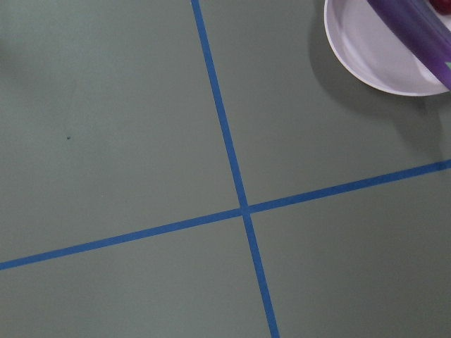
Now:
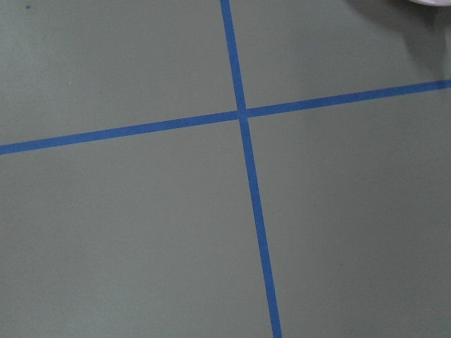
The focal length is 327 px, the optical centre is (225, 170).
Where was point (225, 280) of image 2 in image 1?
out of view
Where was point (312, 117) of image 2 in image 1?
[311, 208]
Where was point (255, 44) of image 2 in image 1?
[252, 146]
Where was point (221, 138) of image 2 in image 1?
[228, 233]
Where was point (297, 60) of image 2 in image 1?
[292, 156]
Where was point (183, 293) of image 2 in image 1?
out of view
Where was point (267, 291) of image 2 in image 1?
out of view
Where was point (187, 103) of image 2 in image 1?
[197, 204]
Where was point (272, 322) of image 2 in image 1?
out of view
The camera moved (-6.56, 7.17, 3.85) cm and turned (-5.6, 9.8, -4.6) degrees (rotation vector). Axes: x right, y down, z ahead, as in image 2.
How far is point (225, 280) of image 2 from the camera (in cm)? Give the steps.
Same point in image 1: out of view, so can't triangulate
Depth ≈ 36.5 cm
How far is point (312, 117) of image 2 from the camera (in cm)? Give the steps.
Same point in image 1: (311, 208)
Lens distortion: small
With the camera's turn undone = (311, 208) rotated by (5.6, -9.8, 4.6) degrees = (251, 180)
Disparity in y = 180 − 117 = 63 px
Pixels from centre = 180 − 170 = 10 px
Depth = (focal length × move down − pixels from centre × move ahead) / disparity = (327 × 7.17 − 10 × 3.85) / 63 = (2344.59 − 38.5) / 63 = 2306.09 / 63 = 36.6 cm
